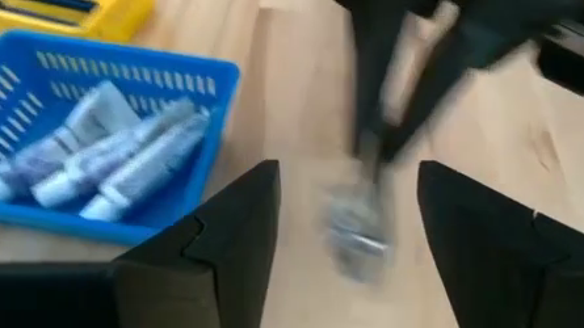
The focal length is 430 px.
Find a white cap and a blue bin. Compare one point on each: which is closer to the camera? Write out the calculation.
White cap: pixel (104, 210), depth ≈ 23.3 cm
Blue bin: pixel (8, 104), depth ≈ 26.3 cm
Comparison: 23.3 < 26.3
Closer: white cap
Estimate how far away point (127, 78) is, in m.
0.275
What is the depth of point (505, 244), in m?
0.066
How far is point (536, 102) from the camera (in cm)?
33.1
